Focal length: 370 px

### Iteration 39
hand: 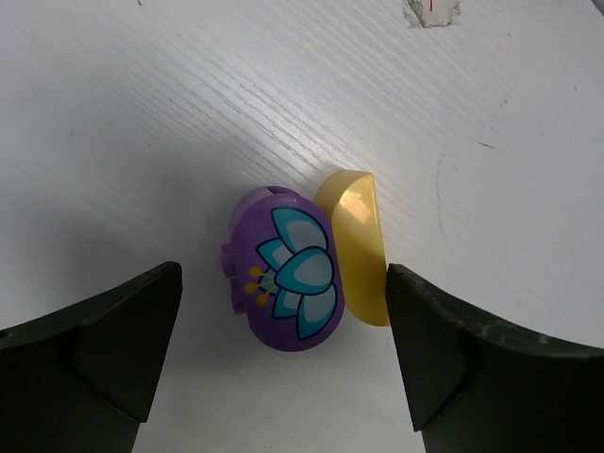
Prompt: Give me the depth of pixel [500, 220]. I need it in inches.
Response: 7.4

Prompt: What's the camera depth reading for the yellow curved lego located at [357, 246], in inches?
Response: 5.6

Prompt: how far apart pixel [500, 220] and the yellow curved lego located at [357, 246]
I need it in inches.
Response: 3.7


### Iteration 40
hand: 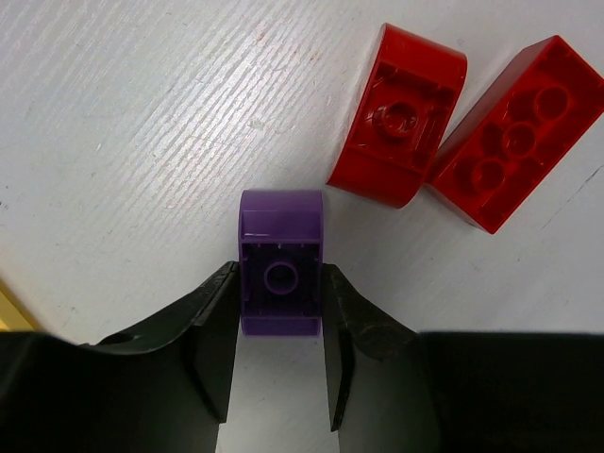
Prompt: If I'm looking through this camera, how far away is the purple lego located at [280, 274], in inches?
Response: 5.7

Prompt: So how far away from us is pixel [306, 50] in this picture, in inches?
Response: 5.7

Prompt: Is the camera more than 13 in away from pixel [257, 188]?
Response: No.


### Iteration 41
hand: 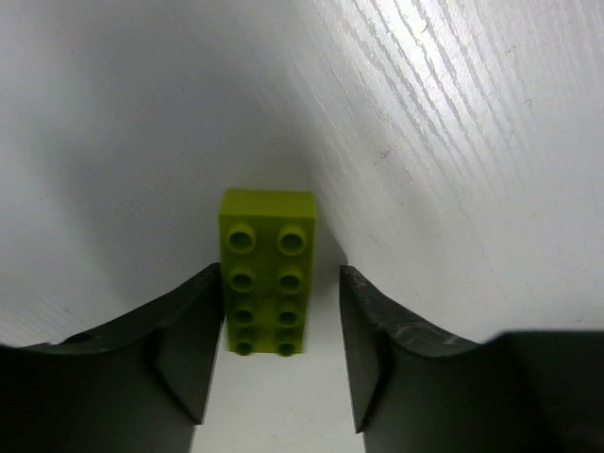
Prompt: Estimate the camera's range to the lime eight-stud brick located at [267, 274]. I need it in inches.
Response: 5.1

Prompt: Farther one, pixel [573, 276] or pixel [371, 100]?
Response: pixel [573, 276]

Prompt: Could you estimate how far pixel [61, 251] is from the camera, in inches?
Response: 5.8

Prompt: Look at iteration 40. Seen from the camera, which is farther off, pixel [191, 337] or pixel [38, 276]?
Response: pixel [38, 276]


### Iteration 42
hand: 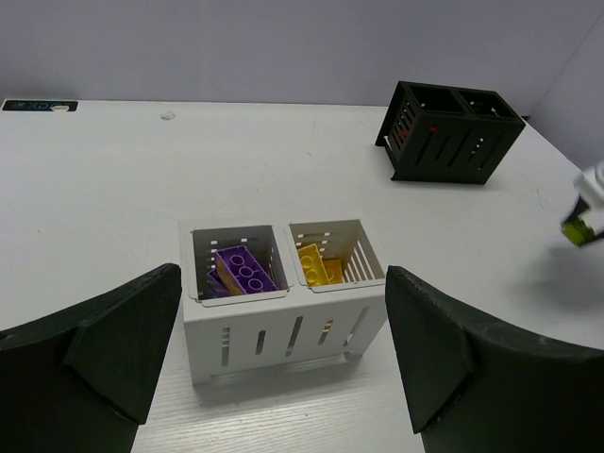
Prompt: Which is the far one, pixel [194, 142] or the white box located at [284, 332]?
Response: pixel [194, 142]

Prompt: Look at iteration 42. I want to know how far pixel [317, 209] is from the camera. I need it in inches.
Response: 22.4

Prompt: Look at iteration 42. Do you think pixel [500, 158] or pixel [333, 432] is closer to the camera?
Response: pixel [333, 432]

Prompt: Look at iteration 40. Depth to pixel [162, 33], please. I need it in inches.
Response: 5.6

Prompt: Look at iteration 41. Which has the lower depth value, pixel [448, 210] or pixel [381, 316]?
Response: pixel [381, 316]

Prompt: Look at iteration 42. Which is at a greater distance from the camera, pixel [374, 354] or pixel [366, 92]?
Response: pixel [366, 92]

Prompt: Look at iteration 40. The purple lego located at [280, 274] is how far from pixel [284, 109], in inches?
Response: 2.6

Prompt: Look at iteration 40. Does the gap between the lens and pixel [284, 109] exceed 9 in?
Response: No.

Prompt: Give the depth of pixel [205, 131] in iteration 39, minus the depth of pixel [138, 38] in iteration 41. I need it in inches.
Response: 1.8

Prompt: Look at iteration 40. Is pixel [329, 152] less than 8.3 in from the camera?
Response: Yes.

